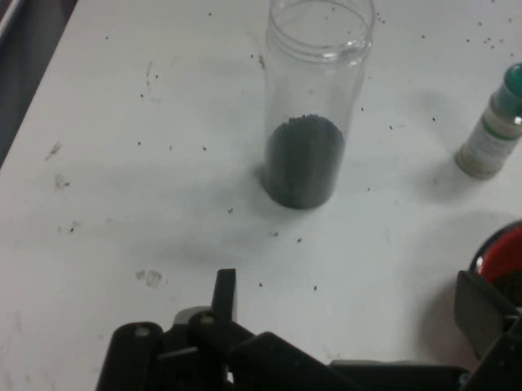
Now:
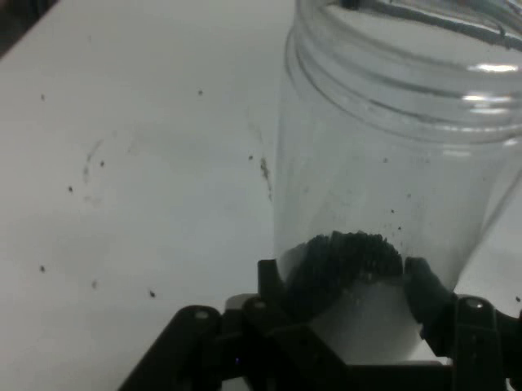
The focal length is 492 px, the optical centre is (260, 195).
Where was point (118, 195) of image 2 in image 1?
[171, 95]
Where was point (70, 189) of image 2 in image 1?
[141, 95]
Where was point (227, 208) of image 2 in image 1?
[241, 93]
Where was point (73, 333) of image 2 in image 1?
[166, 174]
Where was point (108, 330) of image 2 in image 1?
[185, 170]
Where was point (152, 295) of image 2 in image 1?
[205, 149]
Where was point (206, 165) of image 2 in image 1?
[223, 67]
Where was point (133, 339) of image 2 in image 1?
[199, 173]
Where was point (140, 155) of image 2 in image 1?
[179, 67]
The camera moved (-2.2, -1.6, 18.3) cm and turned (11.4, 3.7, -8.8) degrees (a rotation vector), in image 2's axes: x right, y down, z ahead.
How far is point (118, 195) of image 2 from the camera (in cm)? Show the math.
In image 1: (171, 95)
Lens distortion: small
With the camera's turn undone = (171, 95) rotated by (-11.4, -3.7, 8.8) degrees = (149, 179)
Shift in x = 149 - 118 = 31 px
Pixels from centre = 149 - 260 = -111 px
Depth = (focal length * move right - pixels from centre * move ahead) / shift = (492 * (-2.2) - (-111) * 18.3) / 31 = (-1082.4 - (-2031.3)) / 31 = 948.9 / 31 = 30.6 cm
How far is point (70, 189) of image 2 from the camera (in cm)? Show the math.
In image 1: (141, 95)
Lens distortion: small
With the camera's turn undone = (141, 95) rotated by (-11.4, -3.7, 8.8) degrees = (119, 174)
Shift in x = 119 - 70 = 49 px
Pixels from centre = 119 - 260 = -141 px
Depth = (focal length * move right - pixels from centre * move ahead) / shift = (492 * (-2.2) - (-141) * 18.3) / 49 = (-1082.4 - (-2580.3)) / 49 = 1497.9 / 49 = 30.6 cm
